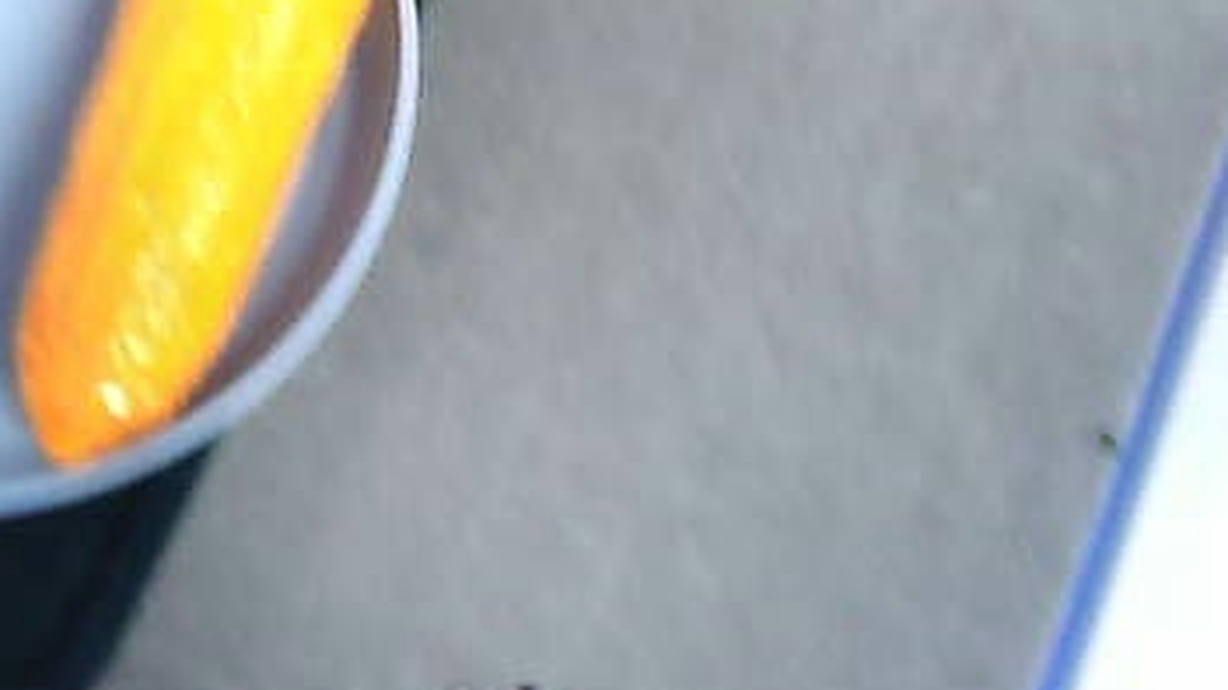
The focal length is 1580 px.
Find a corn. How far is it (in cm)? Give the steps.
Position in the image: (197, 138)
Endpoints: (80, 108), (291, 195)
Span in the image = sqrt((291 - 80)**2 + (195 - 108)**2) = 228 px
Physical span ~ 4.9 cm
Distance = focal length * physical span / span in the image = 1580 * 4.9 / 228 = 34.0 cm
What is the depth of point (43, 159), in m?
0.366
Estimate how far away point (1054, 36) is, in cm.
41.8
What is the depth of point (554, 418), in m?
0.382
